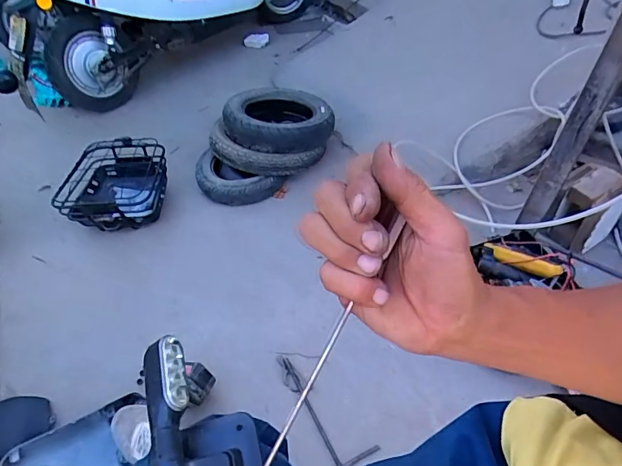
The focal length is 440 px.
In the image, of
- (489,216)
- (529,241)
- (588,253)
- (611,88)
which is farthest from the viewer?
(489,216)

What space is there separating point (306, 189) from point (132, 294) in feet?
2.042

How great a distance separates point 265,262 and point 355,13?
54.73 inches

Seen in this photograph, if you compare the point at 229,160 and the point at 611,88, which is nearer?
the point at 611,88

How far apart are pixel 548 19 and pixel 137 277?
5.473 feet

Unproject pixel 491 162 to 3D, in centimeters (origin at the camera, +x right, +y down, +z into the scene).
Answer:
(60.0, -23.3, 144.6)

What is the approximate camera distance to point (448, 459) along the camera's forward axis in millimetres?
398

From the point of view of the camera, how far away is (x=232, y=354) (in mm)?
1075

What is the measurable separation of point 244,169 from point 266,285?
0.391 meters

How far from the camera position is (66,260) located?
1280mm

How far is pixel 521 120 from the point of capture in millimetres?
1448

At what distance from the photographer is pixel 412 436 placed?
95.1cm

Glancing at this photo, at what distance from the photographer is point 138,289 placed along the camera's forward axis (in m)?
1.180

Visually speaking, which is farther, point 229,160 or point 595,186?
point 229,160

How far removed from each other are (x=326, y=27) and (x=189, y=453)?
83.31 inches

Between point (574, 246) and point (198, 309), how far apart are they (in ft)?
3.409

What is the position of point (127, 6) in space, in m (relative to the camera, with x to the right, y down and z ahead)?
(-0.643, -0.791, 1.522)

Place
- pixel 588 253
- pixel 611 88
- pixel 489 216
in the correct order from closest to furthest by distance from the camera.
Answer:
1. pixel 611 88
2. pixel 588 253
3. pixel 489 216

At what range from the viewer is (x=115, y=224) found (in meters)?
1.304

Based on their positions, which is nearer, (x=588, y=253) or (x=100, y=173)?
(x=588, y=253)

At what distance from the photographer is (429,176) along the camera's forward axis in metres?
1.372

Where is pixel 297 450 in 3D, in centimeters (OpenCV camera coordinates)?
(-2.8, 46.8, 93.9)

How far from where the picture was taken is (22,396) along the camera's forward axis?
1.014 meters
